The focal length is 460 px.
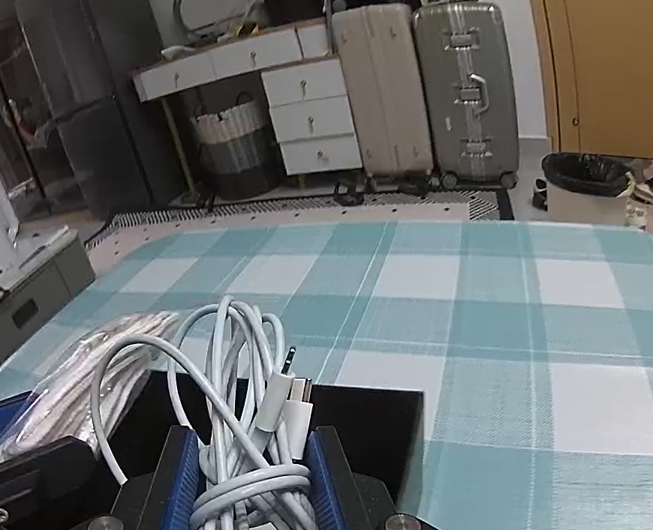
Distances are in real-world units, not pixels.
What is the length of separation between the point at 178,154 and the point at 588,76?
2.09m

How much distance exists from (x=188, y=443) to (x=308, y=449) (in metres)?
0.03

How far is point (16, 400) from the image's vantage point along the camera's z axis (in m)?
0.15

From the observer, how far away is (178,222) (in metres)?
2.05

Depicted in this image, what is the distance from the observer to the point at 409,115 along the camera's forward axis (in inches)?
68.00

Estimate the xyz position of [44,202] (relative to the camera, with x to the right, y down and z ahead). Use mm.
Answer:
(-1861, -479, 2673)

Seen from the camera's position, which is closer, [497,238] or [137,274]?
[497,238]

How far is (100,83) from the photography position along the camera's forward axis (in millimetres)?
1955

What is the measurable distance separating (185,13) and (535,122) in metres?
1.80

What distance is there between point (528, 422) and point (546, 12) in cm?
213.6

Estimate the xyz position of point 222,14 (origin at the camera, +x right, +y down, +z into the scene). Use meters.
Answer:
(-0.460, -1.272, 2.025)

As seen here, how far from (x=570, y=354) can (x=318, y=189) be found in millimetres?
1825

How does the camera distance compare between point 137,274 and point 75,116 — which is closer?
point 137,274

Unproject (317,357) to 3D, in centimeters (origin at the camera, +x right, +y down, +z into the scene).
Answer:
(-0.6, 6.8, 33.7)

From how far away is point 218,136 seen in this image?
197.0 centimetres

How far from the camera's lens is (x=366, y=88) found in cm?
172.3

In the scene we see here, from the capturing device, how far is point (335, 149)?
1.90m

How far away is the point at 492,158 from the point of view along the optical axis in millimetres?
1686

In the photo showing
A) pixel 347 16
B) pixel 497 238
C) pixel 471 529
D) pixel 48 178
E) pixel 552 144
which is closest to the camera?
pixel 471 529

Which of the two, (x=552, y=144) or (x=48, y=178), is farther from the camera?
(x=48, y=178)

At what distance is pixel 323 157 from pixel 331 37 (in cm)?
52.4

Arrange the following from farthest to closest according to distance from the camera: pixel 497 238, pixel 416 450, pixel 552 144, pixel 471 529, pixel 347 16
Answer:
pixel 552 144 → pixel 347 16 → pixel 497 238 → pixel 471 529 → pixel 416 450

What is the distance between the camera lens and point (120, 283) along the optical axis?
1.695ft
